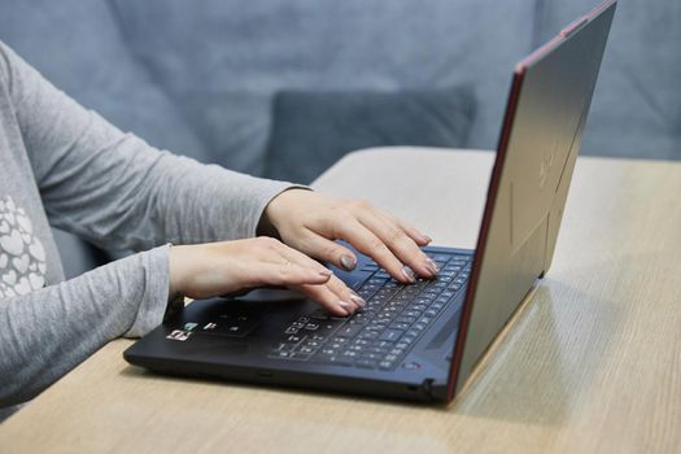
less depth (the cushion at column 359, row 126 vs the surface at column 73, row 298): the surface at column 73, row 298
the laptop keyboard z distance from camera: 4.7 ft
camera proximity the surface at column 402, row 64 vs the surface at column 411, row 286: the surface at column 411, row 286
